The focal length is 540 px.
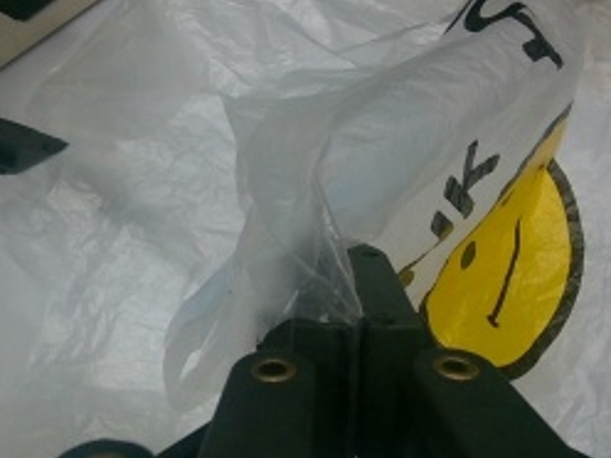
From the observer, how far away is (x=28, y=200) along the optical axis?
273 mm

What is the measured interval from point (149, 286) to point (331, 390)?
0.623 feet

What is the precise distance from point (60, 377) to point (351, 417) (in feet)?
0.626

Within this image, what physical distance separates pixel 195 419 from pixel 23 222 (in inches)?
5.30

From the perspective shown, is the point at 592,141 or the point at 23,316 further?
the point at 592,141

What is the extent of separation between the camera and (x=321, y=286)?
93 millimetres

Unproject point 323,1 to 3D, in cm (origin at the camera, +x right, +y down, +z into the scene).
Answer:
(1.2, -14.8, 35.4)

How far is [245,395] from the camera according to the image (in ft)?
0.219

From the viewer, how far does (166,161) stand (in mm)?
290

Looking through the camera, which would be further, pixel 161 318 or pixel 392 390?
pixel 161 318

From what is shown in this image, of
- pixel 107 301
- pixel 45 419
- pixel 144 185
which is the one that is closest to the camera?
pixel 45 419

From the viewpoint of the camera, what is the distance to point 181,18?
33.6 cm

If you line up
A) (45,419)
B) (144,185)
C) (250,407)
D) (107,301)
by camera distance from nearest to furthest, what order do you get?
1. (250,407)
2. (45,419)
3. (107,301)
4. (144,185)

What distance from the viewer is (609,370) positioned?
24.9 centimetres

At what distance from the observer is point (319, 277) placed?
3.70 inches

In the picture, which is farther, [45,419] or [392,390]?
[45,419]

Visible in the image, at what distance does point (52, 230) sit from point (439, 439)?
0.250m

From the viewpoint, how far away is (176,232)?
26.9 centimetres

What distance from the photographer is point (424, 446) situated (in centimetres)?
6.8

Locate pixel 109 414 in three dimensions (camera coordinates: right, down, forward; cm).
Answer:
(-8.4, 8.0, 22.3)

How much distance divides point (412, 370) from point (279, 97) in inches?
9.99

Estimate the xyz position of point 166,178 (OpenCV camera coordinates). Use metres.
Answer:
(-0.074, -0.027, 0.285)

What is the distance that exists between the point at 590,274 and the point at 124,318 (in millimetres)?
228
